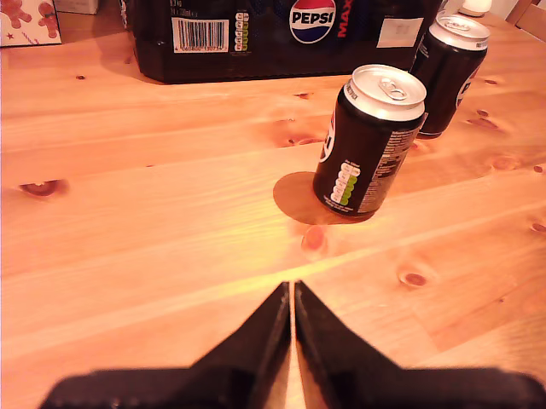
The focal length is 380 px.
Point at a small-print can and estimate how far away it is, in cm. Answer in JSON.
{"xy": [376, 123], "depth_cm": 26.4}
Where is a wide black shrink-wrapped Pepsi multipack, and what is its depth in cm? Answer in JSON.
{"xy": [188, 40], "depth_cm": 41.2}
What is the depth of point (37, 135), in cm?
35.0
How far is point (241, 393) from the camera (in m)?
0.063
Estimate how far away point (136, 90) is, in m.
0.422
